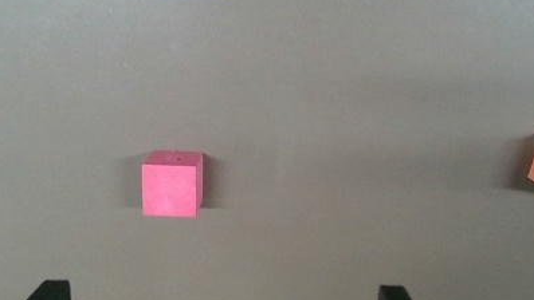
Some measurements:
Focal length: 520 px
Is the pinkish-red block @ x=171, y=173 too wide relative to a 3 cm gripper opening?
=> Yes
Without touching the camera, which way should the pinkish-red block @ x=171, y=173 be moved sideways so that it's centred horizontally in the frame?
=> Right
